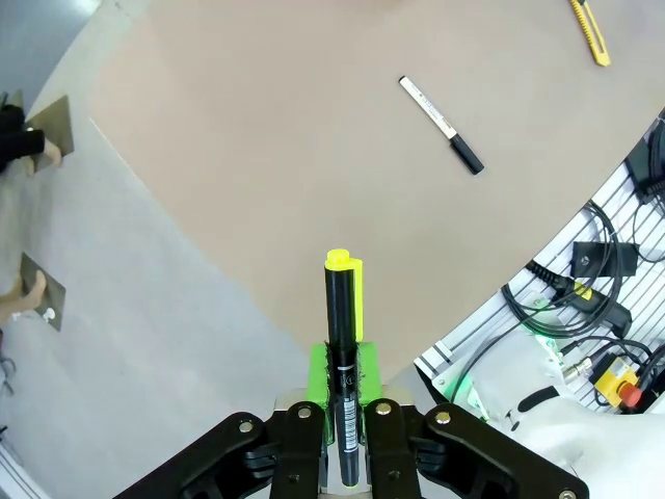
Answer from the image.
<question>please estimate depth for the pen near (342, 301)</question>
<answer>131 mm</answer>
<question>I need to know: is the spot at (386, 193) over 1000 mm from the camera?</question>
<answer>no</answer>
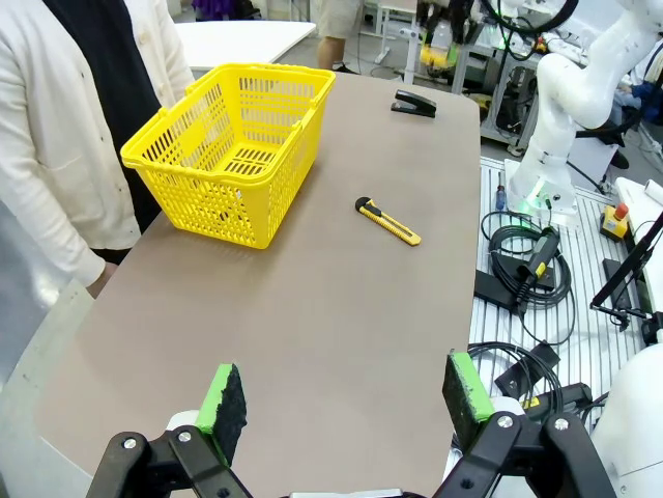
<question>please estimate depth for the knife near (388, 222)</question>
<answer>662 mm</answer>
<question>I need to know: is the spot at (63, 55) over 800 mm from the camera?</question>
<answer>no</answer>
